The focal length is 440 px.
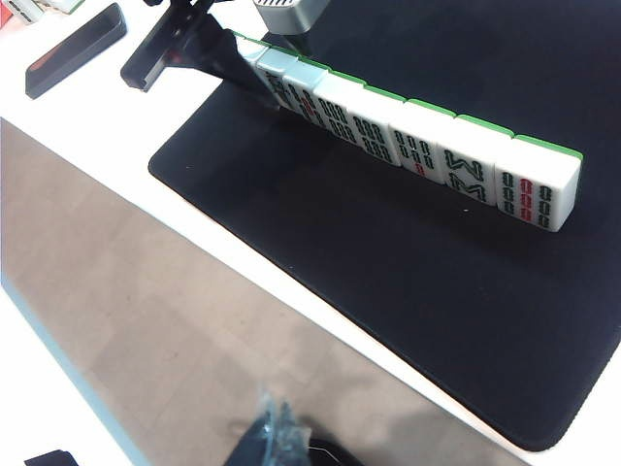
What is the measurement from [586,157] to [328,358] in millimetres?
821

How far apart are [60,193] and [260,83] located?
168.8 cm

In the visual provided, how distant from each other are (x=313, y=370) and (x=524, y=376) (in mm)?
825

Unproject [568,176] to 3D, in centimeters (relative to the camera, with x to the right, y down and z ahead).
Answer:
(11.2, -2.5, 19.7)

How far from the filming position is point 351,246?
0.275 meters

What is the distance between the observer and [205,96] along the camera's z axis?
1.366ft

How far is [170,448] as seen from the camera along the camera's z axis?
103.6 cm

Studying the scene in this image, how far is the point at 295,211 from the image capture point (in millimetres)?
305

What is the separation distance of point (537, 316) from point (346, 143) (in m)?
0.169

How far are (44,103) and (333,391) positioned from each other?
0.743 metres

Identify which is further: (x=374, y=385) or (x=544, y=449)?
(x=374, y=385)

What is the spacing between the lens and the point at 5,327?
126.5cm

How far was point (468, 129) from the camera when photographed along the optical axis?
229 mm

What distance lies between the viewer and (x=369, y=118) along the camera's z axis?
26.3cm

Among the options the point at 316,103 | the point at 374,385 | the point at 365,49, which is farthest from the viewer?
the point at 374,385

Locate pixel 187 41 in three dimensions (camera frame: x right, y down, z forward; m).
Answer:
(-0.072, -0.107, 0.249)

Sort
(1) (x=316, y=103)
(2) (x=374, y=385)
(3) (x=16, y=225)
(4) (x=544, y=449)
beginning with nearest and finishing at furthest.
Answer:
(4) (x=544, y=449) → (1) (x=316, y=103) → (2) (x=374, y=385) → (3) (x=16, y=225)

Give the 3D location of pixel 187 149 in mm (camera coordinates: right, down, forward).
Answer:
(-112, -71, 385)

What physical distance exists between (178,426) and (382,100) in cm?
102.6

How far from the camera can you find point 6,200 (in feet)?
6.031

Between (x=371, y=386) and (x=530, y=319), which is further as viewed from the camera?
(x=371, y=386)

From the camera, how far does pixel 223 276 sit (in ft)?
3.987

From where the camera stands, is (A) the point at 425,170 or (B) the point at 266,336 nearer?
(A) the point at 425,170
